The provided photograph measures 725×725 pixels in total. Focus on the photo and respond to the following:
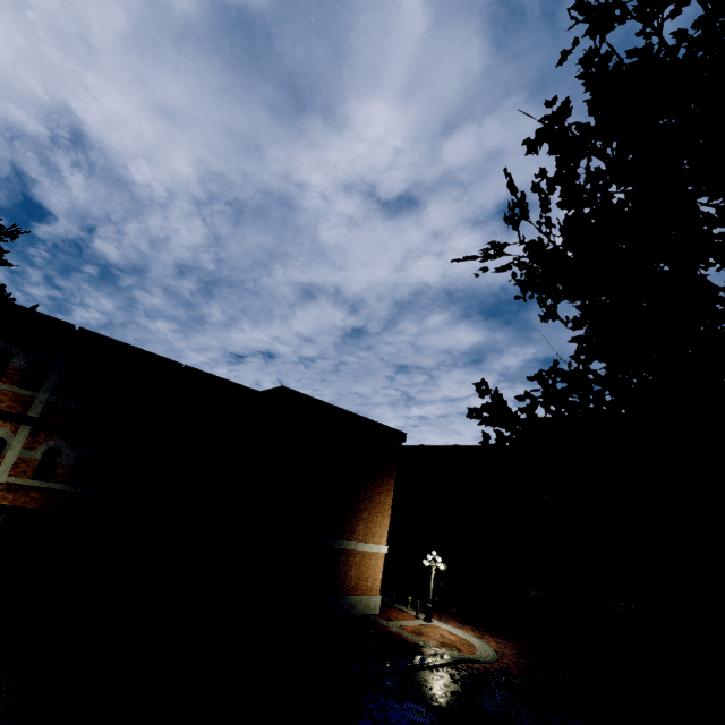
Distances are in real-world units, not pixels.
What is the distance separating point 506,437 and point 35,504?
16.0m

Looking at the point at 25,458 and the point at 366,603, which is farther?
the point at 366,603

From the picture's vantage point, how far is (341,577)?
19578 mm

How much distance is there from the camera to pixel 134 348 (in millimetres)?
14617

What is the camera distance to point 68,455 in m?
13.1

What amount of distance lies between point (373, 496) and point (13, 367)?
17.7 metres

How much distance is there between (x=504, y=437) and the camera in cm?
283

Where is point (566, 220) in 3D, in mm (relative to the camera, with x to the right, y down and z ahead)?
(1957, -1360, 3469)

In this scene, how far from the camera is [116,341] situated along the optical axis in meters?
14.2

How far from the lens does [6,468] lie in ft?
39.0

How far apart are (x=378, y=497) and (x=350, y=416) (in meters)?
5.42

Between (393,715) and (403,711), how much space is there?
48 cm

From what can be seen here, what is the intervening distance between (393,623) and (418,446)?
26.3 m

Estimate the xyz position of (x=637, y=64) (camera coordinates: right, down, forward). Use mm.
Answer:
(2396, -2604, 3162)

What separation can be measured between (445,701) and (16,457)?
16.6 metres

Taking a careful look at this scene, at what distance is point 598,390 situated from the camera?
1.96m

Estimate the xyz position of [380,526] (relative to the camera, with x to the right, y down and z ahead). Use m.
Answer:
(1.06, 9.88, 21.88)

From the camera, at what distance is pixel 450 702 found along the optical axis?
1228 centimetres

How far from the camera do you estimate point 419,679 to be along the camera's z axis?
1363cm
